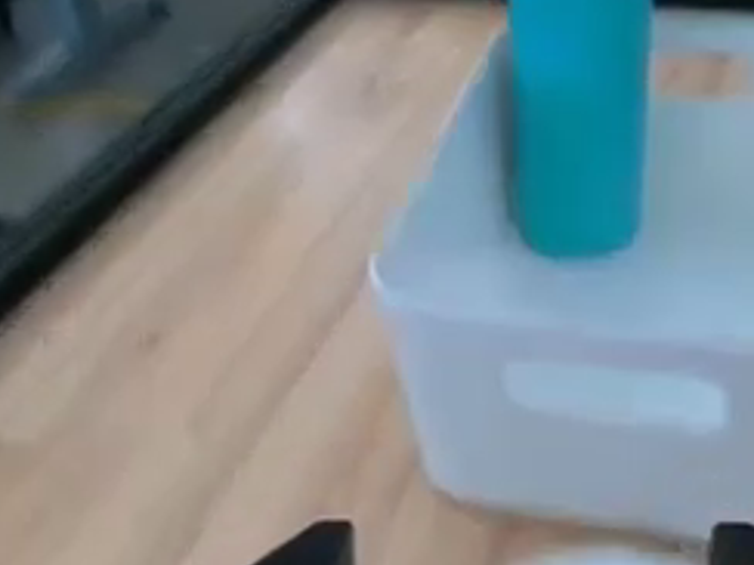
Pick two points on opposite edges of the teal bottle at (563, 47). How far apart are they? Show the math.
True size ≈ 4.7 cm
Opposite edges: (511, 47), (647, 47)
Apparent size = 647 − 511 = 136 px
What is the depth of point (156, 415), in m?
0.353
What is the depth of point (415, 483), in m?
0.320
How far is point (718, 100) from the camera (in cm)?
37.4
